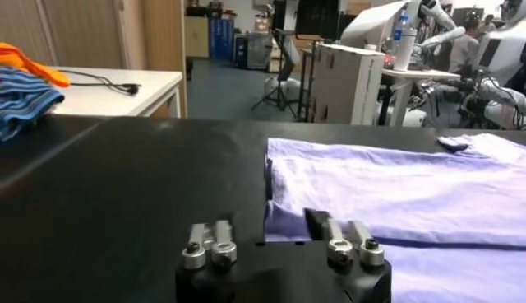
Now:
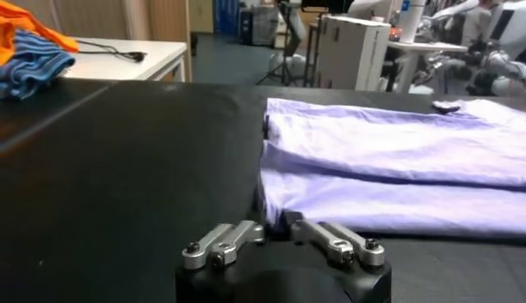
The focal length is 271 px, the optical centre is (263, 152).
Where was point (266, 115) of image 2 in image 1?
[268, 159]
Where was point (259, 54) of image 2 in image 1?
[254, 78]
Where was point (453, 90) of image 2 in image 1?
[445, 113]
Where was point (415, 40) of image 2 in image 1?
[409, 68]
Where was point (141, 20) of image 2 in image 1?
[138, 48]
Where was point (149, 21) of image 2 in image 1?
[146, 48]
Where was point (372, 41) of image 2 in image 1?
[367, 69]
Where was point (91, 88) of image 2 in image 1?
[81, 126]
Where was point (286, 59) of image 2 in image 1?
[281, 83]
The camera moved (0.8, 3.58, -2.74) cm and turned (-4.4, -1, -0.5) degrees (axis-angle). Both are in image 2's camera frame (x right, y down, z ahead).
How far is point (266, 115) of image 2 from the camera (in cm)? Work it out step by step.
Same point in image 1: (268, 159)
Lens distortion: small
With the camera's turn undone = (268, 159) rotated by (4.4, 1, 0.5) degrees = (273, 138)
Parallax in y = 138 − 115 = 23 px
Pixels from centre = 138 − 152 = -14 px
Depth = (focal length × move down − pixels from centre × move ahead) / parallax = (271 × 3.58 − (-14) × (-2.74)) / 23 = (970.18 − 38.36) / 23 = 931.82 / 23 = 40.5 cm
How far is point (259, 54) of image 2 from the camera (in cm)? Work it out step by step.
Same point in image 1: (254, 78)
Lens distortion: small
With the camera's turn undone = (254, 78) rotated by (4.4, 1, 0.5) degrees = (259, 55)
Parallax in y = 55 − 54 = 1 px, too small to triangulate
Estimated depth ≈ 507.1 cm
